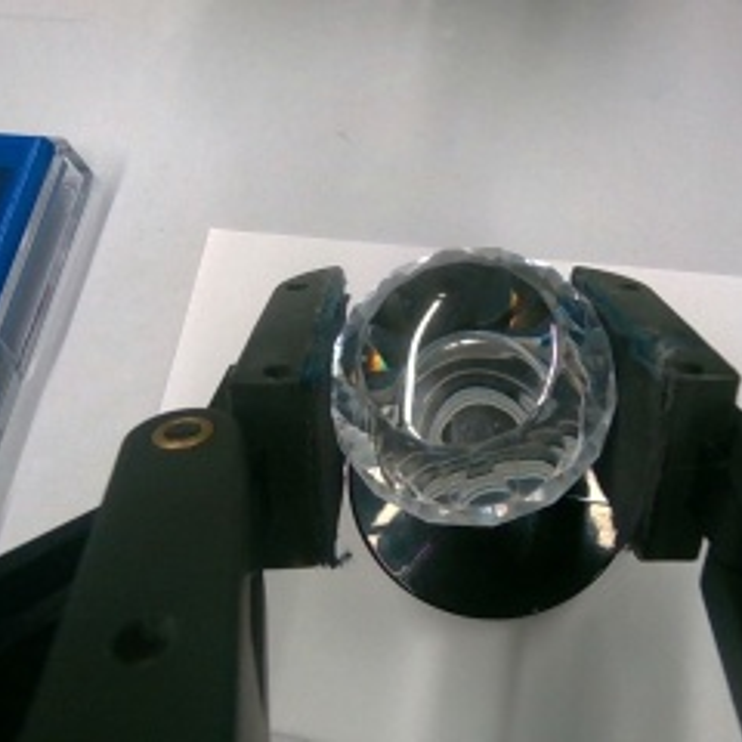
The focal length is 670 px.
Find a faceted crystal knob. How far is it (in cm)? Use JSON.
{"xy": [471, 357], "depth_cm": 9.4}
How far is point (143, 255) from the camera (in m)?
0.16
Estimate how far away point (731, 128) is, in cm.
16.0
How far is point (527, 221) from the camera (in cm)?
15.7
